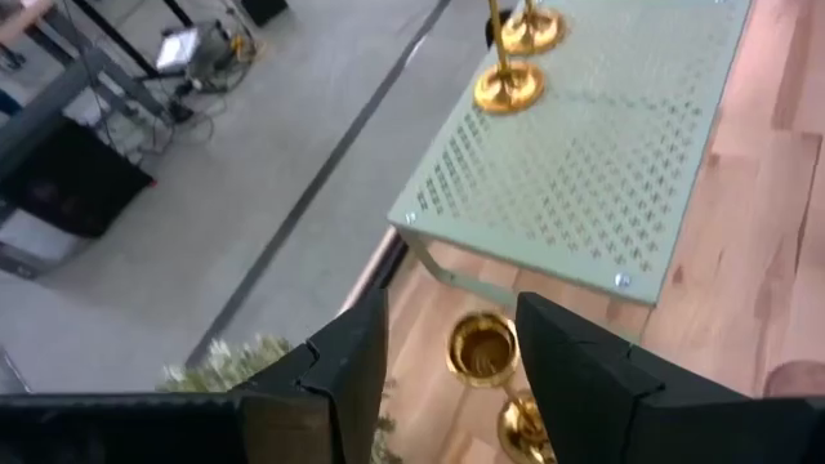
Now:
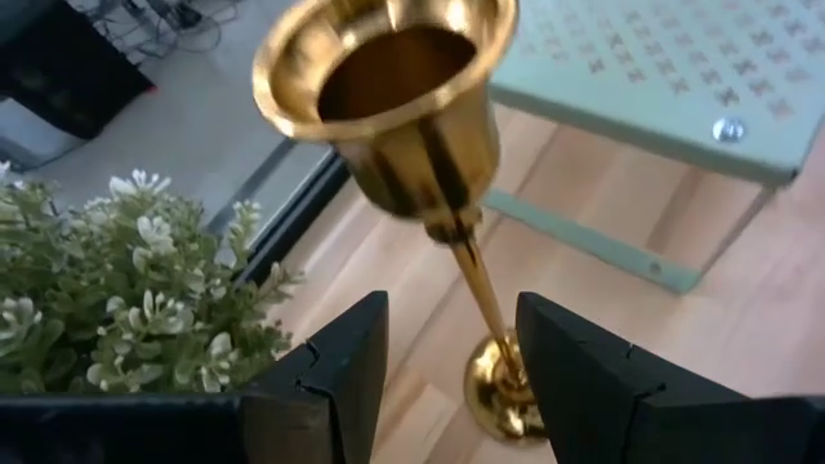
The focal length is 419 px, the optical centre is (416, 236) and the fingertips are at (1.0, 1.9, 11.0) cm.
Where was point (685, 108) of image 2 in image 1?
[598, 266]
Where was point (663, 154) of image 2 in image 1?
[591, 291]
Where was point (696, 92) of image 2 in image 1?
[604, 256]
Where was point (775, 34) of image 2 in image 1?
[640, 221]
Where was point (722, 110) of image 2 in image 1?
[617, 266]
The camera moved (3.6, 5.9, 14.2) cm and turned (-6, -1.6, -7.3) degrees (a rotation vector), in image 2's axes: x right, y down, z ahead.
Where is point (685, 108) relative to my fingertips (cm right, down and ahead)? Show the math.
Match in image 1: (598, 266)
Lens distortion: small
Without the rotation = (598, 266) rotated by (6, 1.6, 7.3) degrees = (609, 246)
Parallax in y = 246 - 108 = 138 px
Pixels from centre = 246 - 236 = 10 px
Depth = (focal length · move down - pixels from centre · move ahead) / parallax = (419 · 5.9 - 10 · 14.2) / 138 = (2472.1 - 142) / 138 = 2330.1 / 138 = 16.9 cm
Right of the camera ≈ 11.0 cm
Down from the camera ≈ -5.2 cm
From the fingertips = (right, down, depth) - fingertips = (11.0, -5.2, 16.9) - (1.0, 1.9, 11.0) = (10.0, -7.1, 5.9) cm
Is that point where the fingertips would close? no
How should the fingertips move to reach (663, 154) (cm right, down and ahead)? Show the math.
Match in image 1: (591, 291)
Lens distortion: small
Without the rotation = (591, 291) rotated by (6, 1.6, 7.3) degrees = (597, 270)
Parallax in y = 270 - 154 = 116 px
Pixels from centre = 270 - 236 = 34 px
Depth = (focal length · move down - pixels from centre · move ahead) / parallax = (419 · 5.9 - 34 · 14.2) / 116 = (2472.1 - 482.8) / 116 = 1989.3 / 116 = 17.1 cm
Right of the camera ≈ 10.2 cm
Down from the camera ≈ -3.4 cm
From the fingertips = (right, down, depth) - fingertips = (10.2, -3.4, 17.1) - (1.0, 1.9, 11.0) = (9.2, -5.3, 6.1) cm
Is that point where the fingertips would close? no
